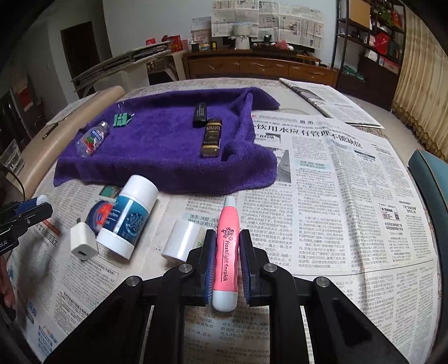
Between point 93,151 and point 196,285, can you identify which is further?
point 93,151

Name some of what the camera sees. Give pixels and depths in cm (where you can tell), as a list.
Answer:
- small white jar [182, 239]: 12.0 cm
- blue chair [431, 184]
- pink flashlight pen [227, 252]: 10.7 cm
- white charger cube [83, 243]: 11.5 cm

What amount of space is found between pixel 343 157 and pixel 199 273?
9.22 inches

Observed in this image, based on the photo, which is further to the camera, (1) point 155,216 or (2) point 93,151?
(2) point 93,151

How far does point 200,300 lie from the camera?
61 mm

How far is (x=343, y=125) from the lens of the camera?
25.2 cm

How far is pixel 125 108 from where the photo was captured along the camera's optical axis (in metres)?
0.32

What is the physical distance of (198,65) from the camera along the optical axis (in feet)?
5.33

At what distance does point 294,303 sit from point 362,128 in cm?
37.4

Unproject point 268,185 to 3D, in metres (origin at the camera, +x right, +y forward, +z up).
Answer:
(0.044, 0.180, 0.006)

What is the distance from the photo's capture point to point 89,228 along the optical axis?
13.5cm

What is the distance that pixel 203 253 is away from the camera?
0.09m

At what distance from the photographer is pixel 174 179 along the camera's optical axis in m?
0.16

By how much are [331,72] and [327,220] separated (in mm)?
2168

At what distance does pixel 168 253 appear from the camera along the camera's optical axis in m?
0.12

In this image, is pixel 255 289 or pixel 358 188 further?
pixel 358 188

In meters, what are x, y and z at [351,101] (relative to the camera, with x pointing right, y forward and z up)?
(0.363, 0.358, 0.264)

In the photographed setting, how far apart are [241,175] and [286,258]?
87 millimetres
